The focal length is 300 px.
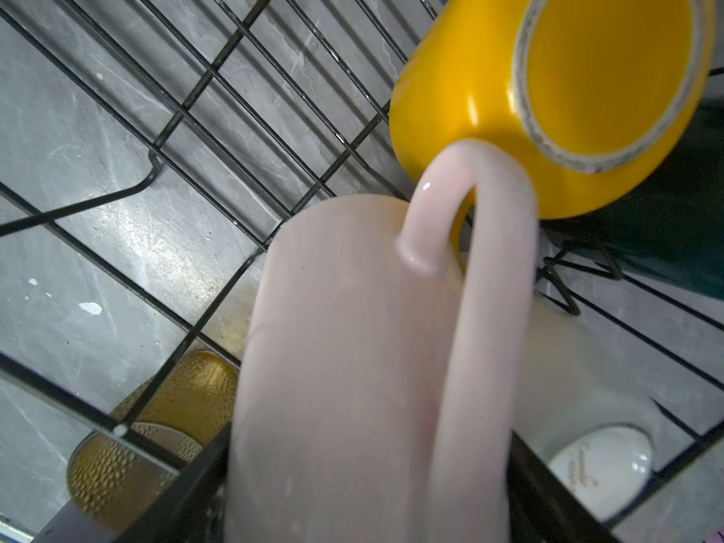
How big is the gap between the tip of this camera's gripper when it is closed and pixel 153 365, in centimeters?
19.9

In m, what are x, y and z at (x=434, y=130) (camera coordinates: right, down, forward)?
(0.024, -0.043, 0.099)

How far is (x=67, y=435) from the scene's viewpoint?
231mm

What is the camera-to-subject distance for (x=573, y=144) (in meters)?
0.084

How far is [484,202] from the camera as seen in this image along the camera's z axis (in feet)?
0.223

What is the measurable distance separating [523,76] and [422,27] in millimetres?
134

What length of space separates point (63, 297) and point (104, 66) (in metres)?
0.140

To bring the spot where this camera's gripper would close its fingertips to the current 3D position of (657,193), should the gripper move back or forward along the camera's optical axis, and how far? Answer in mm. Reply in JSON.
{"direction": "forward", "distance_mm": 28}

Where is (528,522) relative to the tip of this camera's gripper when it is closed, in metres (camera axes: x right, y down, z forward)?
(0.040, 0.006, -0.024)

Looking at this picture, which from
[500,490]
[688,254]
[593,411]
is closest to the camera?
[500,490]

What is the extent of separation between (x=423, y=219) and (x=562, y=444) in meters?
0.080

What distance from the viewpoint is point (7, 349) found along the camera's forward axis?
206 mm

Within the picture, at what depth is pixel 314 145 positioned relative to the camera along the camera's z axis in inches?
7.45

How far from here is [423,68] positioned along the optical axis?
103 millimetres

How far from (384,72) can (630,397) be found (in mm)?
186

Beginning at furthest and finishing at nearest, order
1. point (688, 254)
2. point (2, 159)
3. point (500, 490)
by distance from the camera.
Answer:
point (2, 159) → point (688, 254) → point (500, 490)

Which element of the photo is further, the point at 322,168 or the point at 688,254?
the point at 322,168

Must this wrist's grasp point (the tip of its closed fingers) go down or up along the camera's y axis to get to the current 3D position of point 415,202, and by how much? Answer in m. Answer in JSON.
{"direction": "up", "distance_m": 0.067}

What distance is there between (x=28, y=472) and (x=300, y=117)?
32.7 cm

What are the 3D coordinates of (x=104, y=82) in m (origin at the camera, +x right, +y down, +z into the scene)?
(-0.147, -0.100, 0.167)

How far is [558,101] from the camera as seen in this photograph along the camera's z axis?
0.264 feet

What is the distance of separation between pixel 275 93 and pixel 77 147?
0.122 metres

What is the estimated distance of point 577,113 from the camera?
0.082 meters

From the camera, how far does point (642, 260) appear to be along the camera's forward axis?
139 millimetres

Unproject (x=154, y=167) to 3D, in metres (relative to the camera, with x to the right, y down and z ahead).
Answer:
(-0.125, -0.058, 0.178)

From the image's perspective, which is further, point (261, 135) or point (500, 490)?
point (261, 135)

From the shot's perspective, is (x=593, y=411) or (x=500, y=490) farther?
(x=593, y=411)
